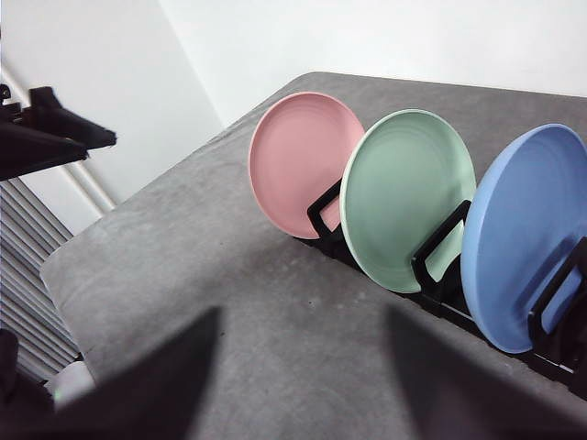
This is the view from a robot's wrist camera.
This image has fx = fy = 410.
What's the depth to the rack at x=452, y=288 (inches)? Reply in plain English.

Maybe 18.0 in.

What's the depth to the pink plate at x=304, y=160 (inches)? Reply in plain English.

Maybe 23.1 in.

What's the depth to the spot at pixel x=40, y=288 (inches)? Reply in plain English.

Maybe 58.2 in.

